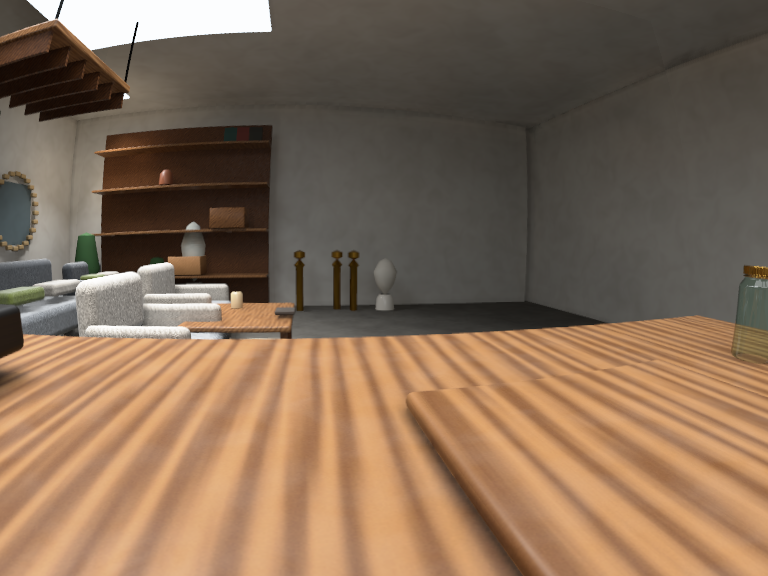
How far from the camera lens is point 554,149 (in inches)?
251.49

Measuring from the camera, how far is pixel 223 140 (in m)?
5.696

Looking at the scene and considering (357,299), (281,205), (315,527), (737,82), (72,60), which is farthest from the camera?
(357,299)

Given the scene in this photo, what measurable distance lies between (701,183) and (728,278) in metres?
1.151

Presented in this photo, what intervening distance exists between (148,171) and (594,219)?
7.194 meters

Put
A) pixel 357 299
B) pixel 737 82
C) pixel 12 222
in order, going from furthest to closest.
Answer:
pixel 357 299, pixel 12 222, pixel 737 82

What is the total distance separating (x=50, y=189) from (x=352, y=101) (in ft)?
17.934

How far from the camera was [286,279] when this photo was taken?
653.0cm

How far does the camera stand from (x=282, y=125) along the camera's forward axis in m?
6.214

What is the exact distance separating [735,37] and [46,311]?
24.920ft

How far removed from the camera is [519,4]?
9.904 feet

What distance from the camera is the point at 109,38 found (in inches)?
120.03

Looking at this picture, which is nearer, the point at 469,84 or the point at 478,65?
the point at 478,65

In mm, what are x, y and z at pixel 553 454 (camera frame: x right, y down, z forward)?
(115, 113, 234)

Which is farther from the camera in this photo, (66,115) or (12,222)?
(12,222)

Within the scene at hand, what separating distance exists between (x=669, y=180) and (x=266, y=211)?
5825 mm

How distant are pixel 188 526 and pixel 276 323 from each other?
271.3 centimetres

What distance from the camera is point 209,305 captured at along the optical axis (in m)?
2.780

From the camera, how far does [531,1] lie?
115.33 inches

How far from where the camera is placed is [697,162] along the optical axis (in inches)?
135.97

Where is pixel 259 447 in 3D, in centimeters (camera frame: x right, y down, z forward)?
(-9.6, 12.3, 27.8)

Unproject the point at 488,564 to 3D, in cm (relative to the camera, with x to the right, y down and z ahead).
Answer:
(5.2, 13.8, 15.9)

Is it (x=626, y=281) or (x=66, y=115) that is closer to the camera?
(x=66, y=115)
